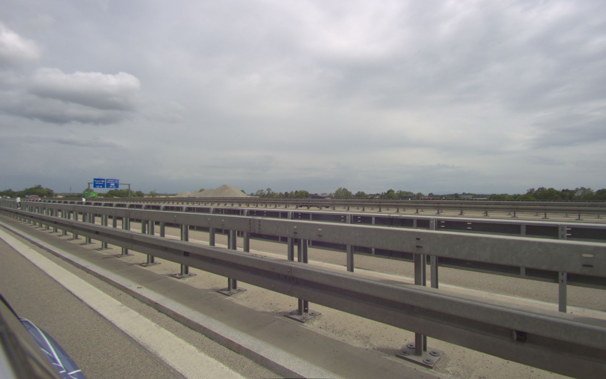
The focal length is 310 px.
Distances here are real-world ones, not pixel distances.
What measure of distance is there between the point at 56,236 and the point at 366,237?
10.8m

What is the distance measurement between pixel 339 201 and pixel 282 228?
36.6 ft

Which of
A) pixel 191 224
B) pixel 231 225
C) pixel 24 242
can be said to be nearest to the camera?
pixel 24 242

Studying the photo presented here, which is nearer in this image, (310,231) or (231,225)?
(310,231)

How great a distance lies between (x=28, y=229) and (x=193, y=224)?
6.72m

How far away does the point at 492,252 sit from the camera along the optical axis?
7932 mm

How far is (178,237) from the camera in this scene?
1140cm

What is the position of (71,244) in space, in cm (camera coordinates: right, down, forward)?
(-655, 158, 909)

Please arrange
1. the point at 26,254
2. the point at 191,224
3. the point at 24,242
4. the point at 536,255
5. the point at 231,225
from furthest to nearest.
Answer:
1. the point at 191,224
2. the point at 231,225
3. the point at 24,242
4. the point at 26,254
5. the point at 536,255

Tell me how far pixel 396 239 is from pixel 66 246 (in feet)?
32.2

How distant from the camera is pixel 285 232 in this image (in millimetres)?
12769

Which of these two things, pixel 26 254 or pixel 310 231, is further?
pixel 310 231

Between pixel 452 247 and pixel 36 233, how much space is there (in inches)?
581

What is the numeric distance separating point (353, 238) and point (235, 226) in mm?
6865

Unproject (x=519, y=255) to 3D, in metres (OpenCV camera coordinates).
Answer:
(5.34, 1.56, 7.61)

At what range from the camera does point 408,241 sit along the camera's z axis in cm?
995

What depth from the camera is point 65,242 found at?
9.44 m

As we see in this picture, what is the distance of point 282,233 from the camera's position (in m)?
12.3

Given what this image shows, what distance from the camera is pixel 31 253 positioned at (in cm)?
810

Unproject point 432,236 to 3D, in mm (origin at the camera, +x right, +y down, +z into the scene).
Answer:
(1751, 606, 4100)

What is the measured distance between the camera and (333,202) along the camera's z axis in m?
25.0

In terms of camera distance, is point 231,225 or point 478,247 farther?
point 231,225

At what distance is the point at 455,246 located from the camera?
8.84 meters
